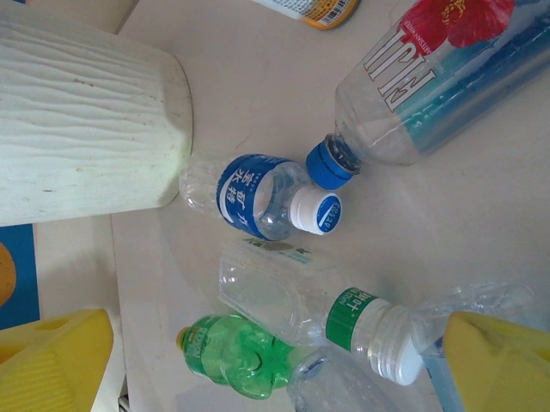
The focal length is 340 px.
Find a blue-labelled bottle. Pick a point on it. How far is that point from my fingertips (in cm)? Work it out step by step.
Where the fingertips would meet: pixel (278, 326), depth ~ 9.4 cm
Blue-labelled bottle: pixel (453, 57), depth ~ 14.1 cm
Ahead = object depth - fingertip depth = 14.1 - 9.4 = 4.7 cm
Right of the fingertips ~ 7.5 cm
Down from the fingertips ~ -9.6 cm
Total distance = sqrt(ahead**2 + right**2 + down**2) = sqrt(4.7**2 + 7.5**2 + (-9.6)**2) = 13.1 cm
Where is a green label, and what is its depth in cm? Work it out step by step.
Pixel: (352, 302)
Edges: (333, 342), (361, 290)
Span in pixels = sqrt((361 - 333)**2 + (342 - 290)**2) = 59 px
Real span ~ 3.5 cm
Distance from the camera = focal length * real span / span in pixels = 340 * 3.5 / 59 = 20.2 cm
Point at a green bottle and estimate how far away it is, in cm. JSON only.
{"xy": [228, 349], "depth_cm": 28.5}
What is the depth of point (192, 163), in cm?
30.4
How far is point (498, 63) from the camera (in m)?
0.135
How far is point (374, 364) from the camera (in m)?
0.184
